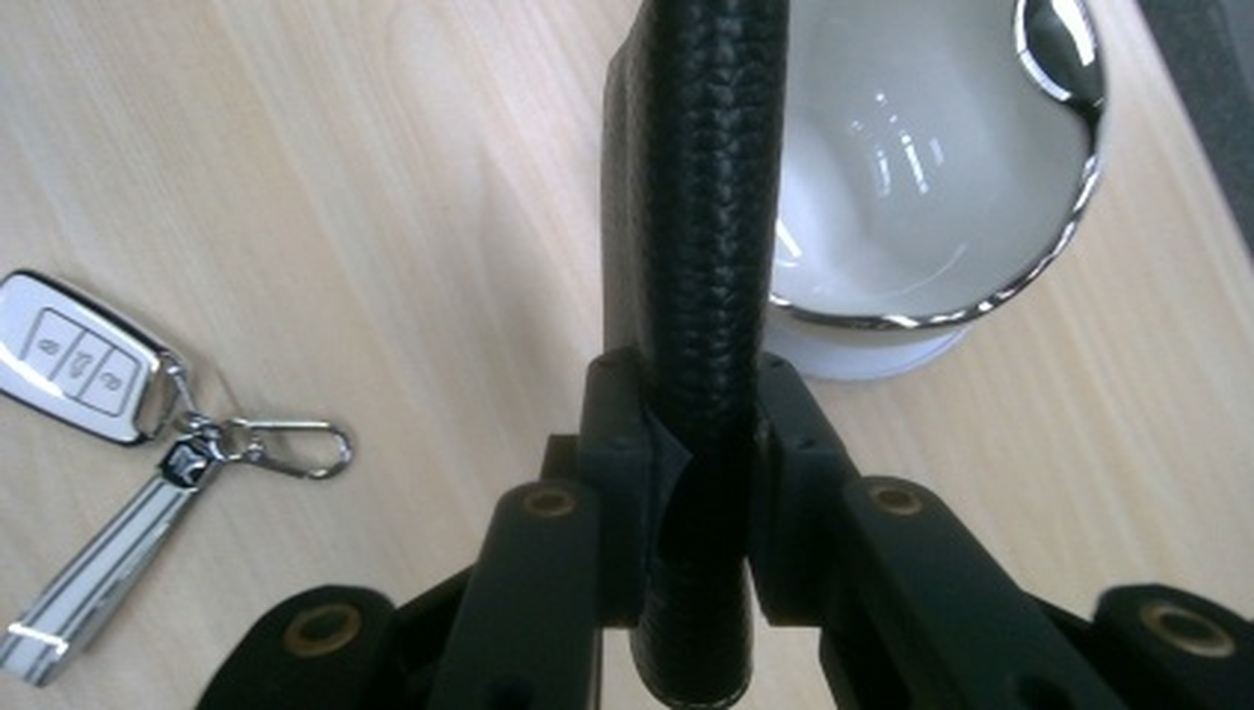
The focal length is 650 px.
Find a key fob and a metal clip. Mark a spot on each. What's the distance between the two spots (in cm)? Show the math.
Key fob: at (84, 365), depth ≈ 21.5 cm
Metal clip: at (249, 436), depth ≈ 23.7 cm
Difference across the image ≈ 5.1 cm
Depth difference = 23.7 - 21.5 = 2.2 cm
Total distance = √(difference across the image² + depth difference²) = √(5.1² + 2.2²) = 5.6 cm
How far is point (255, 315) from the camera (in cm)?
24.2
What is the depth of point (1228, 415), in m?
0.326
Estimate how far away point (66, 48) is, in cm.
23.5
